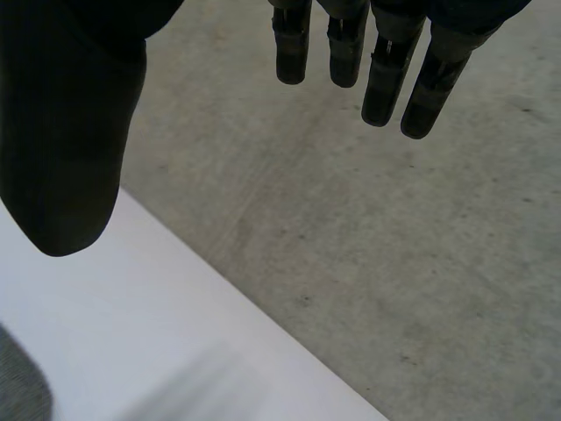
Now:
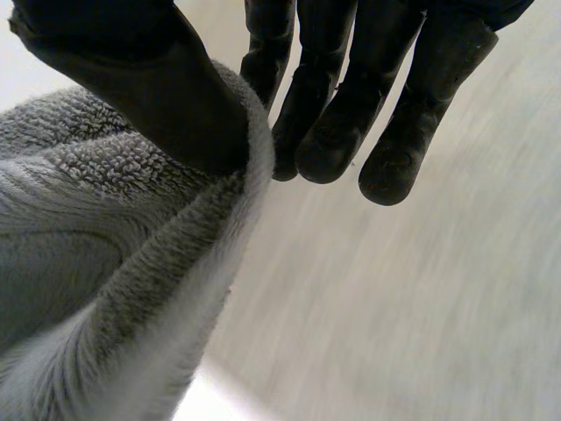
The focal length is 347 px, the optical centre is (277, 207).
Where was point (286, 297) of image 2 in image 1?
[322, 226]
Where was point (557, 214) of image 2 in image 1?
out of view
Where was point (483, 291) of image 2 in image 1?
[513, 236]
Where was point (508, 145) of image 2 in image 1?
out of view
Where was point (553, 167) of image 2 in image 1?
out of view
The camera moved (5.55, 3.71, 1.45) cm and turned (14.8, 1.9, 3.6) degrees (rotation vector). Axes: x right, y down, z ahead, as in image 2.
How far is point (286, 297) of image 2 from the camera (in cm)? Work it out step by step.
In image 1: (322, 226)
Lens distortion: small
Without the rotation = (322, 226) rotated by (-14.8, -1.9, -3.6) degrees = (316, 316)
Shift in x = 316 − 286 = 30 px
Pixels from centre = 316 − 277 = 39 px
Depth = (focal length × move right − pixels from centre × move ahead) / shift = (347 × 5.55 − 39 × 1.45) / 30 = (1925.85 − 56.55) / 30 = 1869.3 / 30 = 62.3 cm
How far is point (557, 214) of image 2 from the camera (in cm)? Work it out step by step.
In image 1: out of view, so can't triangulate
Depth ≈ 52.7 cm
